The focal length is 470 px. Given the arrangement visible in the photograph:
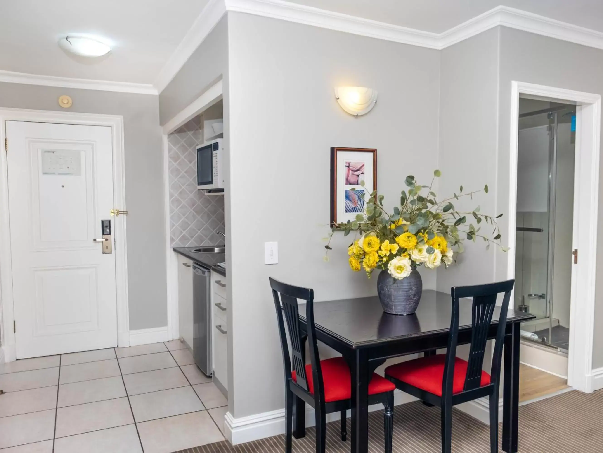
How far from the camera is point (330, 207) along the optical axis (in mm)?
2699

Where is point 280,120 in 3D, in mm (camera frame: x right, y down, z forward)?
(-117, -582, 2550)

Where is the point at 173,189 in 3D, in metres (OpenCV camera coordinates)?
(-1.19, -0.34, 4.35)

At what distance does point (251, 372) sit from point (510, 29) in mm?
2388

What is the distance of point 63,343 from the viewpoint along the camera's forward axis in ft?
13.3

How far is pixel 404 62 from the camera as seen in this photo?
9.45 ft

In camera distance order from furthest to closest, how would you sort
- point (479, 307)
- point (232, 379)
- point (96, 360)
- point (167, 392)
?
point (96, 360)
point (167, 392)
point (232, 379)
point (479, 307)

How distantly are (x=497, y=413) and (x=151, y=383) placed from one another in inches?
92.3

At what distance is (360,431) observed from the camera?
76.4 inches

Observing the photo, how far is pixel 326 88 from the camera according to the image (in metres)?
2.67

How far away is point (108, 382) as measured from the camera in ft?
11.2

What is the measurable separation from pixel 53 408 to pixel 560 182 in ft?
13.7

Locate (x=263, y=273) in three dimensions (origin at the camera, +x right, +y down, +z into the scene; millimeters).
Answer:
(-210, 254, 2544)

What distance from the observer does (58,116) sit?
394cm

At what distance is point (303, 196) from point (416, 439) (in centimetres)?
147

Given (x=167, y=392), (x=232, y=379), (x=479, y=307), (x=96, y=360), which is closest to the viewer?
(x=479, y=307)

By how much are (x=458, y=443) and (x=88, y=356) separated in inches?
120

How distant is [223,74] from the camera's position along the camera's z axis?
2.48 m

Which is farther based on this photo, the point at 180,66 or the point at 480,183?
the point at 180,66

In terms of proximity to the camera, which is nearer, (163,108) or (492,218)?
(492,218)

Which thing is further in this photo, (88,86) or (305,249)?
(88,86)

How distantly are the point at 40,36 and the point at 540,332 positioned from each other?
4352 millimetres

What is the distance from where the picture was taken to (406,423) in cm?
273
